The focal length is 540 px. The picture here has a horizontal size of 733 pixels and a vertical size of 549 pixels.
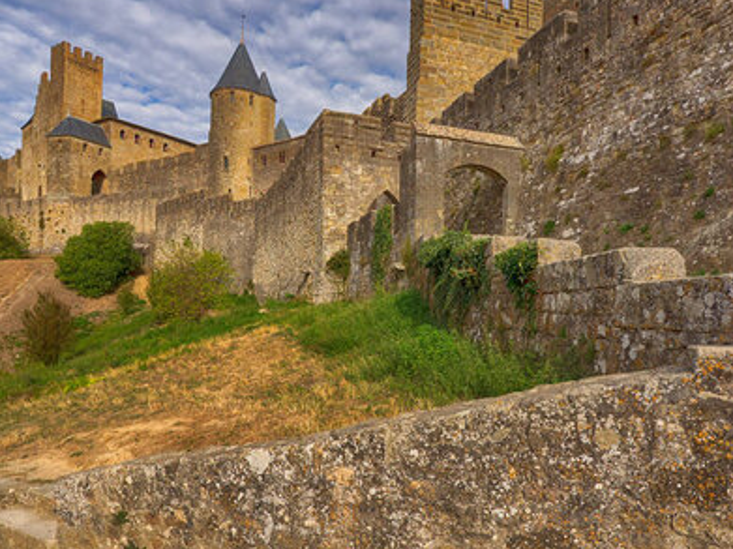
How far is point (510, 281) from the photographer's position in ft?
19.2

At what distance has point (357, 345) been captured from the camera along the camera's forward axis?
8581 mm

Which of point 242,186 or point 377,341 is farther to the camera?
point 242,186

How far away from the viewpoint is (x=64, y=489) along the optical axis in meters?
3.92

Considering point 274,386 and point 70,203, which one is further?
point 70,203

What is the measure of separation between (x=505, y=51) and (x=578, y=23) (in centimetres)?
830

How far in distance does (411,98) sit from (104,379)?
1445 centimetres

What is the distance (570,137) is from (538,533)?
11367 mm

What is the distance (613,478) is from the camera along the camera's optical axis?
2.37m

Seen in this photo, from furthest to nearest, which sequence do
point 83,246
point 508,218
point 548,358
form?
point 83,246
point 508,218
point 548,358

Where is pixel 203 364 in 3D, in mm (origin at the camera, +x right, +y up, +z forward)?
(-3068, -1701, 10296)

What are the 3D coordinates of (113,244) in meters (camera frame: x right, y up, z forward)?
(-14.82, 1.75, 32.27)

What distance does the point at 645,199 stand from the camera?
9.79 m

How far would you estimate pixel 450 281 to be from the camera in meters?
7.56

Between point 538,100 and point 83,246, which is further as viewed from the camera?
point 83,246

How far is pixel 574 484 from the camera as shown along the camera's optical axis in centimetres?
243

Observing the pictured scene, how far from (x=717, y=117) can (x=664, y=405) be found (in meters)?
8.50

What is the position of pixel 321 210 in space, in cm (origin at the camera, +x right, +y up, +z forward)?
(-131, 188, 1606)

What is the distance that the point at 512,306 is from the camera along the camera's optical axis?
586 centimetres

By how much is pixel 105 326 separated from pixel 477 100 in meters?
19.2

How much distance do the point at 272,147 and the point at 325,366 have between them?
32.8m

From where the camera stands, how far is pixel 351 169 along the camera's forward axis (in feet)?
53.0

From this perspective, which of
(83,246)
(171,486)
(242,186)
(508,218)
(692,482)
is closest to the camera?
(692,482)
